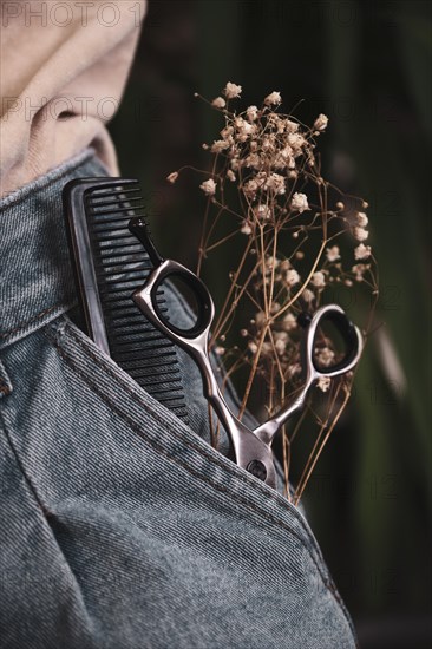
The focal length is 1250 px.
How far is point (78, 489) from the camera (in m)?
0.44
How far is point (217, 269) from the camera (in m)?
0.74
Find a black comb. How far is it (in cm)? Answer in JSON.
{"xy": [117, 284], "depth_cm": 49.5}
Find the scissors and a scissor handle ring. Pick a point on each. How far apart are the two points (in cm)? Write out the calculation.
Scissors: at (200, 352), depth ≈ 46.4 cm
Scissor handle ring: at (196, 292), depth ≈ 47.0 cm
Gap across the image ≈ 2.3 cm
Depth gap = 47.0 - 46.4 = 0.6 cm
Distance = √(gap across the image² + depth gap²) = √(2.3² + 0.6²) = 2.4 cm
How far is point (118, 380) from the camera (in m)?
0.45
